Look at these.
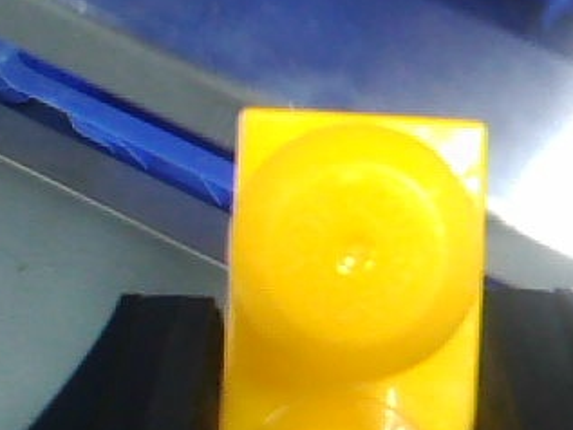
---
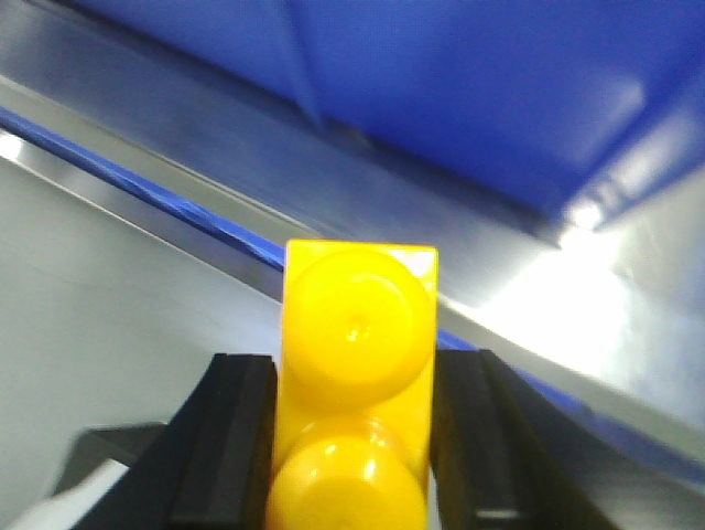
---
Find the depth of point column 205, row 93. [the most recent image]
9.3 in

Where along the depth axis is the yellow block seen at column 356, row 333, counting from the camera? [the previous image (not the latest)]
3.7 in

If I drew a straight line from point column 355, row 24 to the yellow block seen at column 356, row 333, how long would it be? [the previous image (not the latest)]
4.3 in

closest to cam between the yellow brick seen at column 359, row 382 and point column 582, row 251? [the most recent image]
the yellow brick seen at column 359, row 382

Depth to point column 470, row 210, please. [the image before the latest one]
3.9 in

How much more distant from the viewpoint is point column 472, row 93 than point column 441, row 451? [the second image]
2.7 in

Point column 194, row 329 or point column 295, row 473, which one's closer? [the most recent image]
point column 295, row 473

